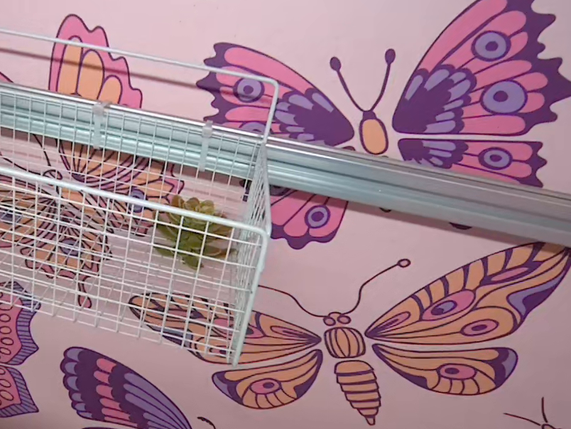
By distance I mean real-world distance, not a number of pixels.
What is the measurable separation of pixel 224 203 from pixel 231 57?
11.7 centimetres

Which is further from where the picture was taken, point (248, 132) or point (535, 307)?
point (535, 307)

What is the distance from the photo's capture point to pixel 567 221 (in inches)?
17.02

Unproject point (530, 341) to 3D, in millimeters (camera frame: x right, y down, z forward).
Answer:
(206, 107, 518)

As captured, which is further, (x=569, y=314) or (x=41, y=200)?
(x=569, y=314)

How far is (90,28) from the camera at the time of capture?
0.38 meters

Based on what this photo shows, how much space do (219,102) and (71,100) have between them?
12.5 cm

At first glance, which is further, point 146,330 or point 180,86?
point 146,330

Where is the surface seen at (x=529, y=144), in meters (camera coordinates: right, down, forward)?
(0.176, -0.050, 0.449)

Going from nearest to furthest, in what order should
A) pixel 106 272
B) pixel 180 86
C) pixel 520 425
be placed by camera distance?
pixel 180 86 → pixel 106 272 → pixel 520 425

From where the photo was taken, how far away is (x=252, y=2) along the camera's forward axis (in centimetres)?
38.6

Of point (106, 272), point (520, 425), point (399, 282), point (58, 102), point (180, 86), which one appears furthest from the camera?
point (520, 425)

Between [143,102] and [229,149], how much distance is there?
90 mm

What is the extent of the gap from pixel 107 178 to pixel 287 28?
19.4 cm

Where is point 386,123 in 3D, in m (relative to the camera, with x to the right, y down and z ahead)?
(0.073, -0.068, 0.432)

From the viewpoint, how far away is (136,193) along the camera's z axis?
431 millimetres

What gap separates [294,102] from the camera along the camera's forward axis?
418 mm

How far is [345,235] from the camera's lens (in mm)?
467

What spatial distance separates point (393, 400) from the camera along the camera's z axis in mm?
534

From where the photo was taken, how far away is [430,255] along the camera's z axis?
1.573 ft

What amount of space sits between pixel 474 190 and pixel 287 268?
0.16 m

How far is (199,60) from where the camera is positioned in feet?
1.30
